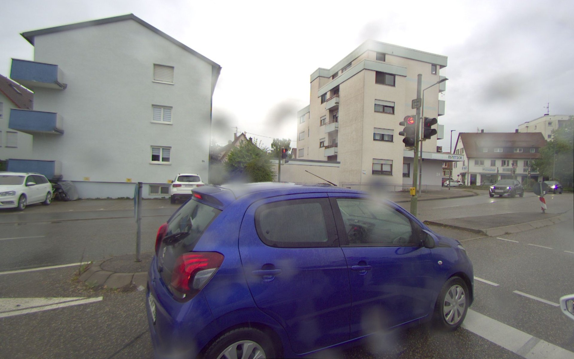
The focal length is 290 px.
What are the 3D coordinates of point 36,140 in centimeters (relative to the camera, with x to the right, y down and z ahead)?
(-1499, -237, 1744)

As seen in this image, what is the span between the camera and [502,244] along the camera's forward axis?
269 inches

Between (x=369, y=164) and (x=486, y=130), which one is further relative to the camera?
(x=486, y=130)

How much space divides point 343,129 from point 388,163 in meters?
6.03

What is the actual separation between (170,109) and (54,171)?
24.7ft

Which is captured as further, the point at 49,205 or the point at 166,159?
the point at 166,159

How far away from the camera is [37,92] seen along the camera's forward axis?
17.4 metres

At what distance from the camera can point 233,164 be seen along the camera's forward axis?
17.7m

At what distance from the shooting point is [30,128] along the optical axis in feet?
54.8

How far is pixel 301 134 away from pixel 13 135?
36.2 metres

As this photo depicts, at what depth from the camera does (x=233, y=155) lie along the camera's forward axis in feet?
58.2

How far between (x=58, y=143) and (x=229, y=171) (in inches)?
408

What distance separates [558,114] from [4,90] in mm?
97320

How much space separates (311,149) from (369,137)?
12.4 meters

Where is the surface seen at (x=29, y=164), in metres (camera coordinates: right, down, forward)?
(-14.49, -0.92, 16.42)

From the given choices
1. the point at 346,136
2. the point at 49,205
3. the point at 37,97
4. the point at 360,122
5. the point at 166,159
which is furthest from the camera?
the point at 346,136

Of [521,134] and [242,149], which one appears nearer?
[242,149]

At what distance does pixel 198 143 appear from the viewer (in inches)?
808

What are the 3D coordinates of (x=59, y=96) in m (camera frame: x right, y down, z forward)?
(-13.89, -4.94, 17.78)

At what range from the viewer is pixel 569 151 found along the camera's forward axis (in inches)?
2158

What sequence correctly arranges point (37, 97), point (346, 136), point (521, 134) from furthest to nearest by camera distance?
point (521, 134) > point (346, 136) > point (37, 97)

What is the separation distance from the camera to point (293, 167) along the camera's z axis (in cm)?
1991

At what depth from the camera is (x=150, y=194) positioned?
1965 cm
